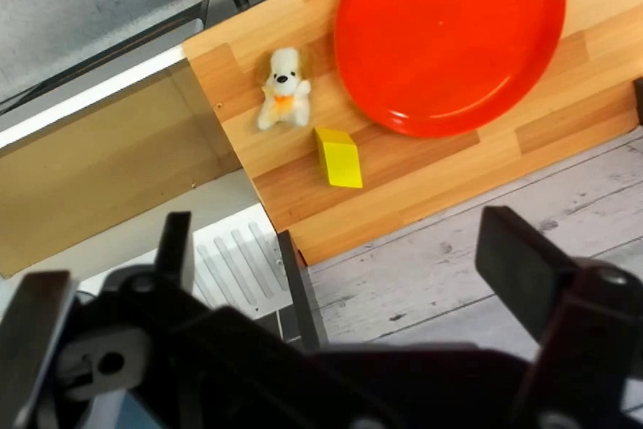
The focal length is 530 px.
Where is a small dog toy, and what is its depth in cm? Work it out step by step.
Location: (286, 90)
Endpoints: (283, 48), (283, 122)
Size in the image = 122 - 48 = 74 px
True size ≈ 5.9 cm
Depth = focal length · true size / size in the image = 530 · 5.9 / 74 = 42.3 cm
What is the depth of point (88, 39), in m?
1.004
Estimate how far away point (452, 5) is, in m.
0.408
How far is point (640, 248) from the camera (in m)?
0.349
